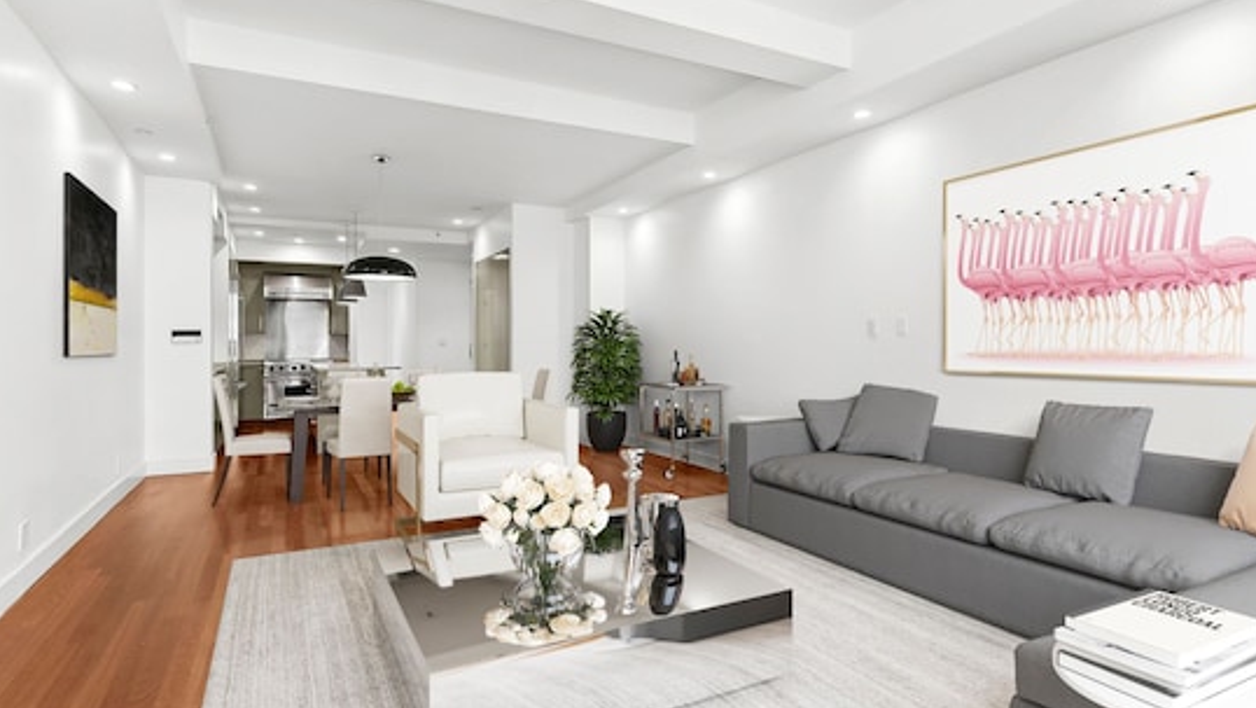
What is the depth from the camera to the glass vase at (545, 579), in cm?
218.4
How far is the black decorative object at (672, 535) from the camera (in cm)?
234.8
